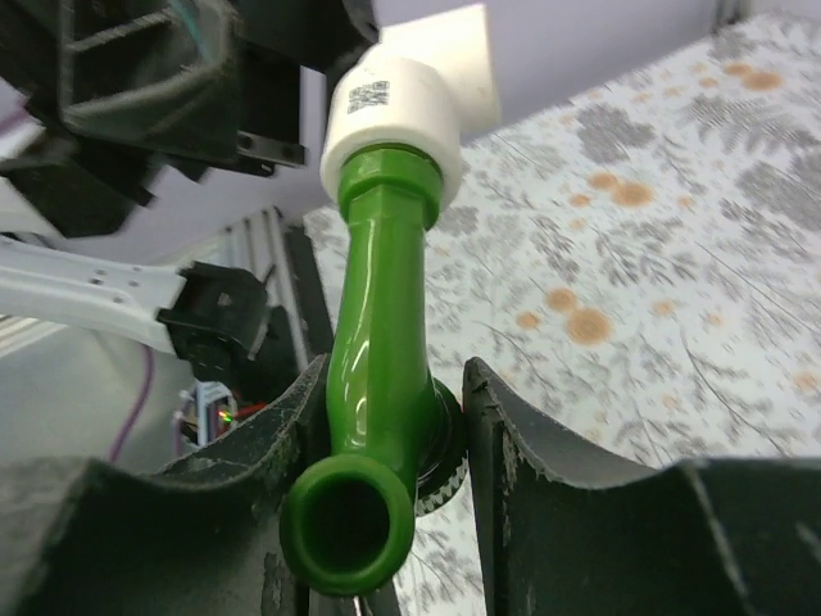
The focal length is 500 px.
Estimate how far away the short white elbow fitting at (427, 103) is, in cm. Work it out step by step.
Real size ~ 4.5 cm
Endpoints: (333, 97), (499, 109)
Size in pixels = sqrt((499 - 333)**2 + (109 - 97)**2) = 166 px
Depth = focal length * real size / size in pixels = 500 * 4.5 / 166 = 13.6 cm
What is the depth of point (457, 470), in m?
0.12
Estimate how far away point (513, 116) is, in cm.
75.5
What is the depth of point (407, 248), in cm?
11.4
